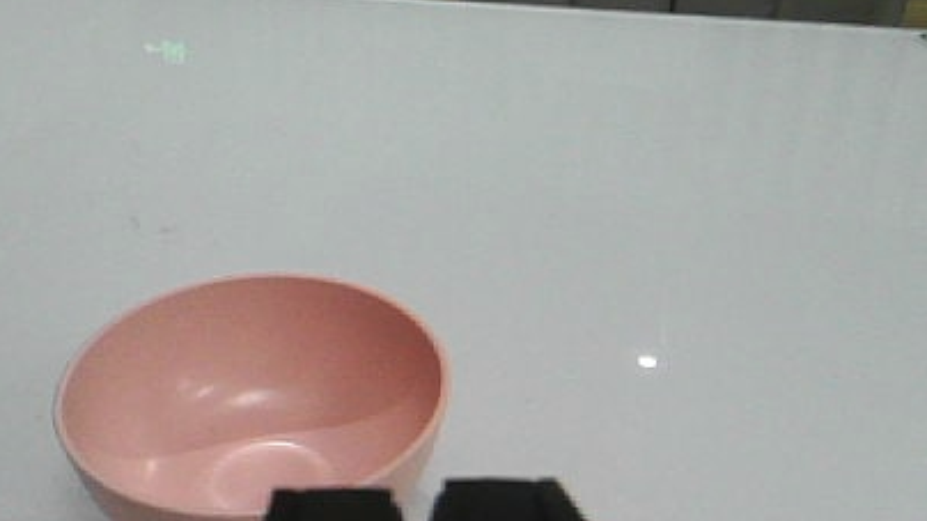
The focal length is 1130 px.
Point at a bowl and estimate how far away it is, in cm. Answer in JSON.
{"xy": [253, 400], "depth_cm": 44.3}
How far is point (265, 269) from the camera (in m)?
0.56
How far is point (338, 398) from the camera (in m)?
0.44
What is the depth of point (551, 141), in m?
0.68
